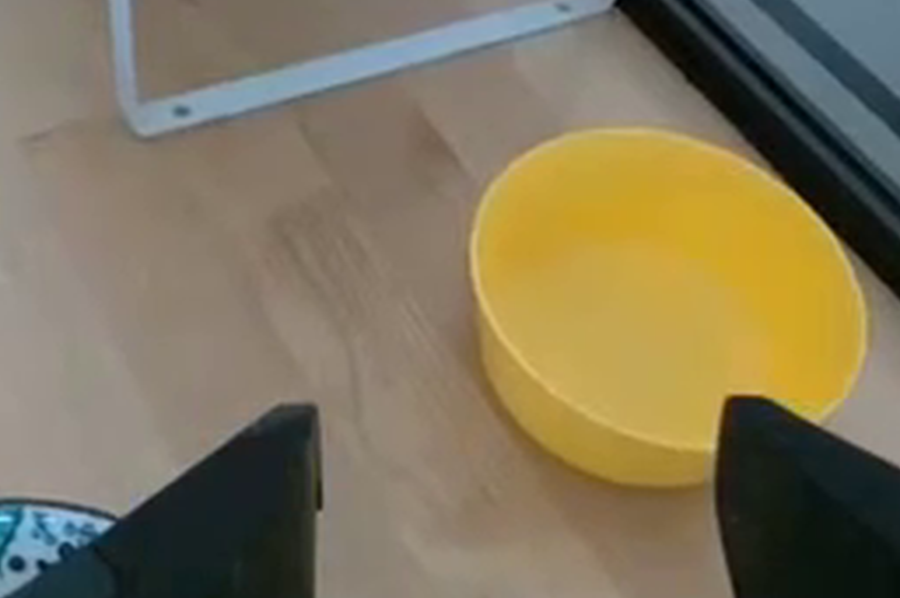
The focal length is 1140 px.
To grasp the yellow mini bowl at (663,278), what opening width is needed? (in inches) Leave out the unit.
4.5
